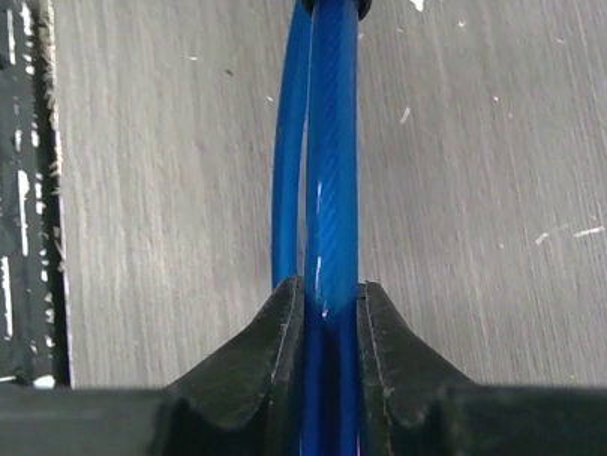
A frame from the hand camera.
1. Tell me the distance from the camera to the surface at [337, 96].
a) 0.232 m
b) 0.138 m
b
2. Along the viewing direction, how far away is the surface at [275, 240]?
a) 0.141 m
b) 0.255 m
b
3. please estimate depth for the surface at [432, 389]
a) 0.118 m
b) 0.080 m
b
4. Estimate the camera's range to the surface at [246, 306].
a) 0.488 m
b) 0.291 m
b
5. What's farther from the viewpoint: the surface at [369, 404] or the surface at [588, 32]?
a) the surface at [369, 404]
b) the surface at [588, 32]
b
